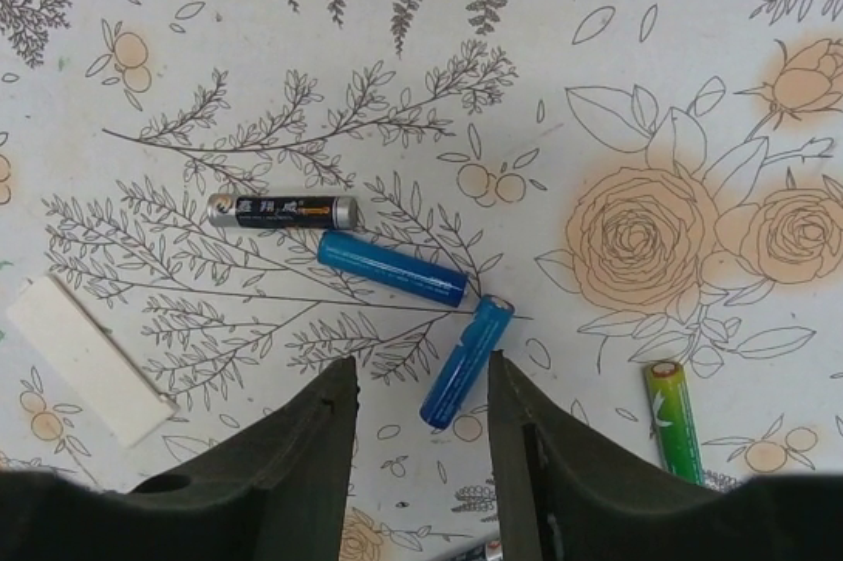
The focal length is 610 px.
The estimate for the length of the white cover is 6.1 centimetres.
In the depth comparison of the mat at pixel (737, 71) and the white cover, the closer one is the mat.
